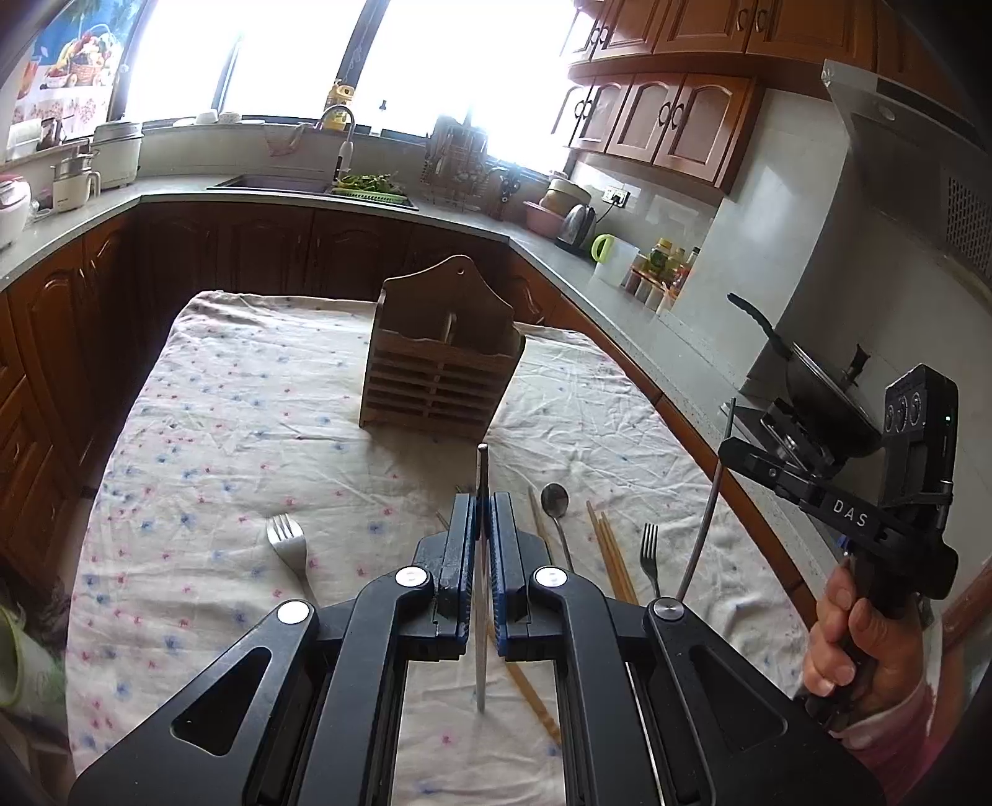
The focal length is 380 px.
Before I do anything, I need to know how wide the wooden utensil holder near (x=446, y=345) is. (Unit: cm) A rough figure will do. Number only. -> 15
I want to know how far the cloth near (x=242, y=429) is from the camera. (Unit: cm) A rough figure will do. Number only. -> 33
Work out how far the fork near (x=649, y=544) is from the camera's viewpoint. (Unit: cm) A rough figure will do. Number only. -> 38
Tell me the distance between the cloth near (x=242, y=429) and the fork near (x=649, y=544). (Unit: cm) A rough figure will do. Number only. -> 45
